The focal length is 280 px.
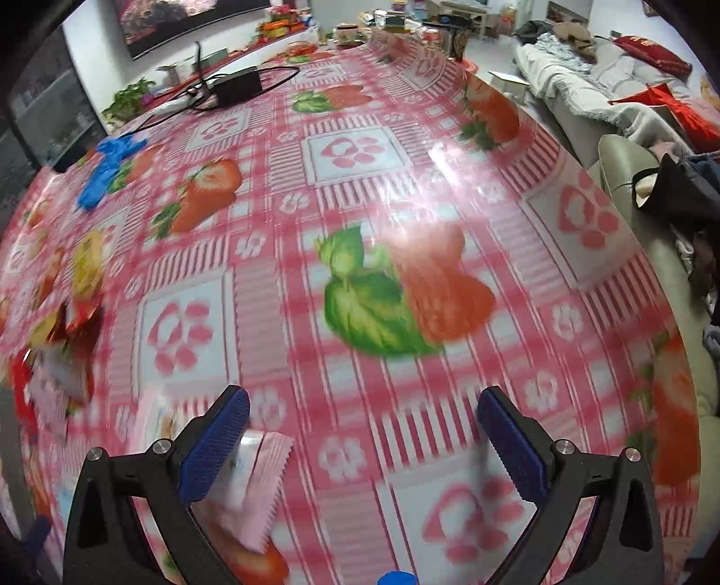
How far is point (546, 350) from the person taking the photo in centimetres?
11.5

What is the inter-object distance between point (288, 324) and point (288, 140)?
0.167 m

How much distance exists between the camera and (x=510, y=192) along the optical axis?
153mm

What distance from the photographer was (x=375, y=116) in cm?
20.9

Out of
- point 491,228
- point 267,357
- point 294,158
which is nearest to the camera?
point 267,357

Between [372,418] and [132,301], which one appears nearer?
[372,418]

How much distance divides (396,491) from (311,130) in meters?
0.260

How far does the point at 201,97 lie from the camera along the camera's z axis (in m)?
0.282

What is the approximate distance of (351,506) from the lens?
94 mm

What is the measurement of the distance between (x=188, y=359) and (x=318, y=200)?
12.0 centimetres

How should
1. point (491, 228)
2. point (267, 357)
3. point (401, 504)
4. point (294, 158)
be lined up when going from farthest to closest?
point (294, 158)
point (491, 228)
point (267, 357)
point (401, 504)

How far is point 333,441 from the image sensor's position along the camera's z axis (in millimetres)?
107

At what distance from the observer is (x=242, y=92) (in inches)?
9.91

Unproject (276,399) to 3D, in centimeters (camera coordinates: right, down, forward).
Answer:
(-3.8, 4.1, 11.4)

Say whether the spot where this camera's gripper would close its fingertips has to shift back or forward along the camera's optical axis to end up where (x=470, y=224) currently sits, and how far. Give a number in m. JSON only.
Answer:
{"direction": "forward", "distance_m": 0.020}

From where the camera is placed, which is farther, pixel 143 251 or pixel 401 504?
pixel 143 251

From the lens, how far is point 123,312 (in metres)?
0.135

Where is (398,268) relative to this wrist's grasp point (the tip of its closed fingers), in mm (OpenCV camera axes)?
(17, -56, 10)

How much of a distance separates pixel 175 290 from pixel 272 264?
6.5cm

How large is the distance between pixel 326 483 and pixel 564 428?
114mm

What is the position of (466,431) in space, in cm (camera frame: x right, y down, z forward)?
(4.5, 5.3, 10.5)

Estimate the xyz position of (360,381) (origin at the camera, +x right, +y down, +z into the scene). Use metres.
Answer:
(-0.001, 0.032, 0.117)

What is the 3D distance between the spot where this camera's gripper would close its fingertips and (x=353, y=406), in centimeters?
1.8

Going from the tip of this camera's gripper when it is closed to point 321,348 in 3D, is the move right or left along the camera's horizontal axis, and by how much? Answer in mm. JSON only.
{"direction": "left", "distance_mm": 20}

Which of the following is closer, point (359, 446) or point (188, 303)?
point (359, 446)

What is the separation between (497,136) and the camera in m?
0.160

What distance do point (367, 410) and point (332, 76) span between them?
0.383 meters
